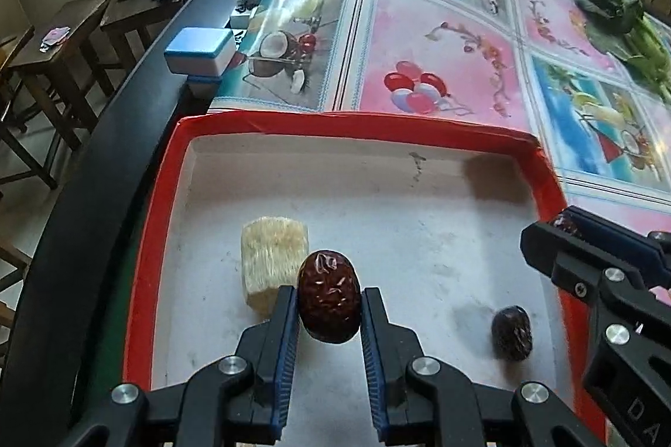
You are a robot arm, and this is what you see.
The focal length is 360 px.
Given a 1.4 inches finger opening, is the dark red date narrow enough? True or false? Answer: True.
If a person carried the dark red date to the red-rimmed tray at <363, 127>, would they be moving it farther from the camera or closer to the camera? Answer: Farther.
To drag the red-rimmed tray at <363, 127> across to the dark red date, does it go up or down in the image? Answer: Down.
